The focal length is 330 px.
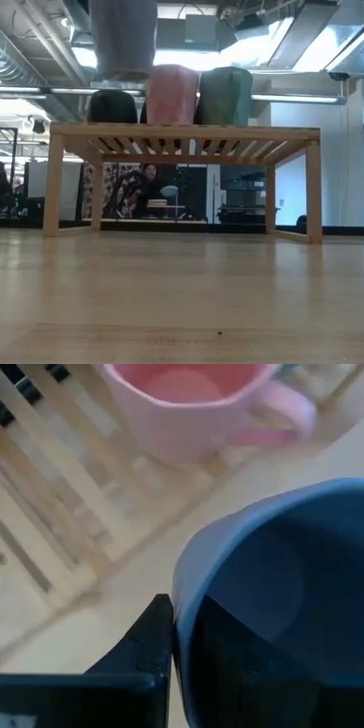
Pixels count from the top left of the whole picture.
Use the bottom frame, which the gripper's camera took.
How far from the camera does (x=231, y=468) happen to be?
243mm

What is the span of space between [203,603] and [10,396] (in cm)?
23.2

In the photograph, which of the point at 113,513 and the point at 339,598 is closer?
the point at 339,598

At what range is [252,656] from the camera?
0.218 feet

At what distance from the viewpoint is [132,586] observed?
1.300 ft

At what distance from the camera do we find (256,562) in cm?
15.8

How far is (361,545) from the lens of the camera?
0.133 meters

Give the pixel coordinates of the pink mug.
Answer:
(187, 404)

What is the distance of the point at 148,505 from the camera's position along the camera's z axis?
23.6cm

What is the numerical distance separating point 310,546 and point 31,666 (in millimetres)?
362

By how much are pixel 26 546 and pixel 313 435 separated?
1.208ft

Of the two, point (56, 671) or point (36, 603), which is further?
point (56, 671)

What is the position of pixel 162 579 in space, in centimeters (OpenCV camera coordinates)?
(-2.5, 4.1, 39.9)

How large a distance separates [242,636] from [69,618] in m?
0.353

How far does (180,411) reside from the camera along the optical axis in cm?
14.4

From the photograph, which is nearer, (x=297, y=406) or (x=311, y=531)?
(x=311, y=531)

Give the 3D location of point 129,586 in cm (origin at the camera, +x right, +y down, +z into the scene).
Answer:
(-6.5, 4.9, 39.6)

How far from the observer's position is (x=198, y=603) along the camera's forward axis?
3.16 inches

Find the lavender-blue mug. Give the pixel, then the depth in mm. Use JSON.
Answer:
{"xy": [329, 586], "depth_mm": 153}
